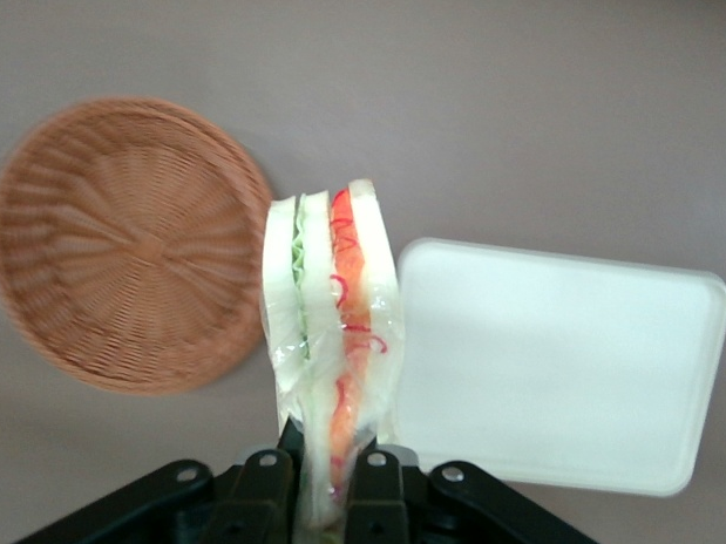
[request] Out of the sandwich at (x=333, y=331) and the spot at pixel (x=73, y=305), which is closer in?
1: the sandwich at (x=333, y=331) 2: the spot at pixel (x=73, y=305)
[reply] 1
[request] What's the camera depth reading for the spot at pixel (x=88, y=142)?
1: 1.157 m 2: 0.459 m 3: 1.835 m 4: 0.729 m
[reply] 2
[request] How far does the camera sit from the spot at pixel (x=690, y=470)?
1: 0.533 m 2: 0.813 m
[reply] 1
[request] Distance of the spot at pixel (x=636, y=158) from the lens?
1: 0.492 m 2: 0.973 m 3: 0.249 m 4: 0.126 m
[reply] 1
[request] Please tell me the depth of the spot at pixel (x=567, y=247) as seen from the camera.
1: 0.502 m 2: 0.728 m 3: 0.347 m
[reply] 1
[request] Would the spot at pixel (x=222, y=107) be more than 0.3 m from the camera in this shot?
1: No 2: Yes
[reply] 2
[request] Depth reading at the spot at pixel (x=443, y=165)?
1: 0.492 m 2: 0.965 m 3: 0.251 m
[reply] 1
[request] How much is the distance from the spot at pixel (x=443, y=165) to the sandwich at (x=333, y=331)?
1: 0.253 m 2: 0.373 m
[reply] 2
